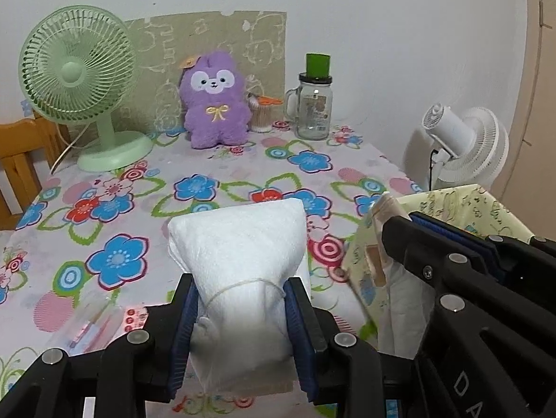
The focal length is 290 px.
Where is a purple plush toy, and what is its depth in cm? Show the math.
Location: (213, 90)
Edge pixels: (184, 104), (244, 96)
Size in the image = √((244 - 184)² + (104 - 96)²) = 61 px
Actual size ≈ 12.6 cm
Depth = focal length · actual size / size in the image = 290 · 12.6 / 61 = 59.9 cm
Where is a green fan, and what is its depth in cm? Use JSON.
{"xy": [76, 68], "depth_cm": 36.7}
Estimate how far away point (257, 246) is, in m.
0.111
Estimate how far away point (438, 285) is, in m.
0.074
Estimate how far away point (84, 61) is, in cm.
36.9
